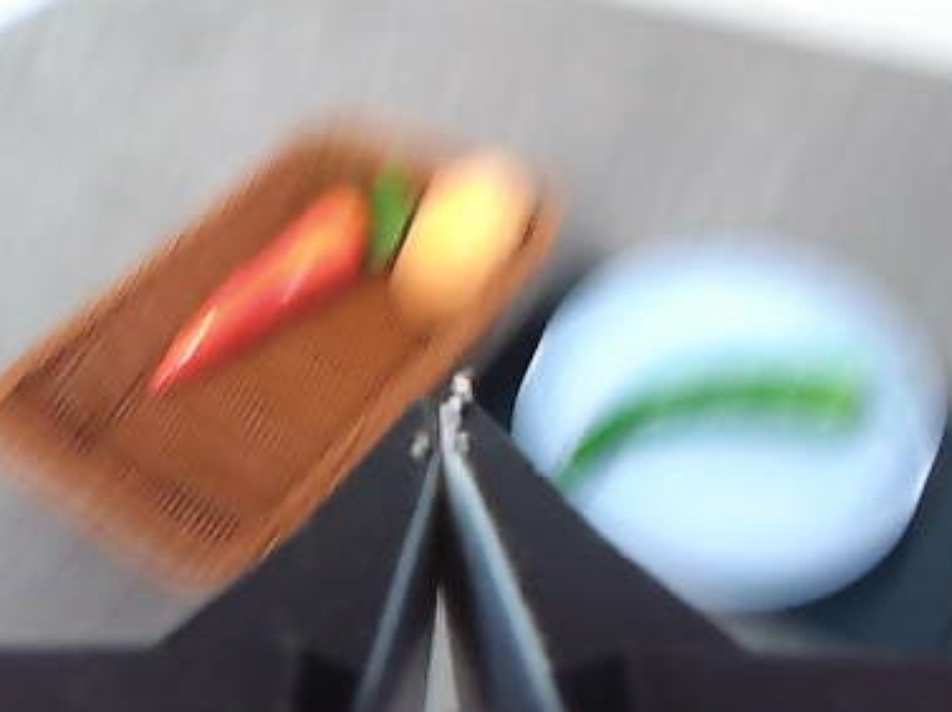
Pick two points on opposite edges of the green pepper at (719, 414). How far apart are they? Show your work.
Real size ≈ 14.1 cm
Endpoints: (580, 442), (865, 385)
Size in pixels = sqrt((865 - 580)^2 + (442 - 385)^2) = 291 px
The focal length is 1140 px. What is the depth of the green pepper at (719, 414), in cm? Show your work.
Depth = focal length * real size / size in pixels = 1140 * 14.1 / 291 = 55.2 cm
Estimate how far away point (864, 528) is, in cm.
51.7
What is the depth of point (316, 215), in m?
0.678
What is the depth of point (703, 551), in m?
0.527
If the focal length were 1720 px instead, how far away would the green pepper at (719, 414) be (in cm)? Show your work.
Depth = focal length * real size / size in pixels = 1720 * 14.1 / 291 = 83.3 cm
